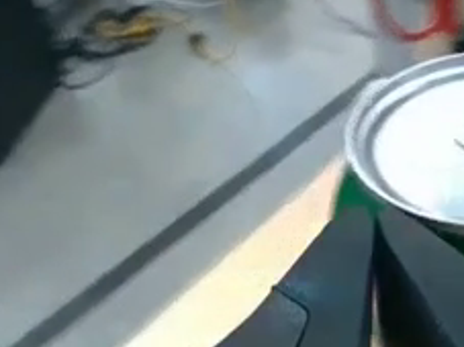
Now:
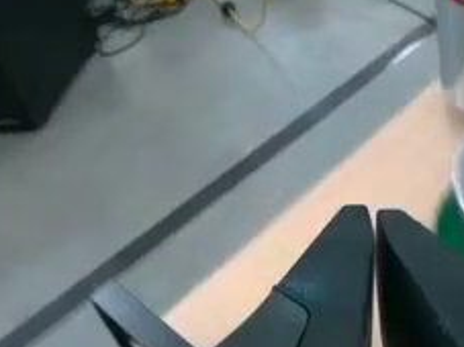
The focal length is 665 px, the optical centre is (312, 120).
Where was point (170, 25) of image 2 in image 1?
[140, 57]
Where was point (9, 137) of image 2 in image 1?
out of view
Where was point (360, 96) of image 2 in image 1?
[331, 128]
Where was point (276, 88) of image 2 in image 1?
[246, 120]
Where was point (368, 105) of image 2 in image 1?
[339, 136]
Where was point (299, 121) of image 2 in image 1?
[269, 153]
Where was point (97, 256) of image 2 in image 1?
[59, 296]
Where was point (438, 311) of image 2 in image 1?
on the gripper
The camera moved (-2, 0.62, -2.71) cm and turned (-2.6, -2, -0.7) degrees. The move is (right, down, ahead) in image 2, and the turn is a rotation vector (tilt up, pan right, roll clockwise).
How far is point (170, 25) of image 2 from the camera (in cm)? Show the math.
Match in image 1: (140, 57)
Lens distortion: small
Corrected for the turn = (140, 57) rotated by (2.6, 2, 0.7) degrees = (165, 25)
Shift in x = 165 − 170 = -5 px, too small to triangulate
Estimated depth ≈ 268.3 cm
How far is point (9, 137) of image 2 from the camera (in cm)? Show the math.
Match in image 1: out of view, so can't triangulate
Estimated depth ≈ 224.1 cm
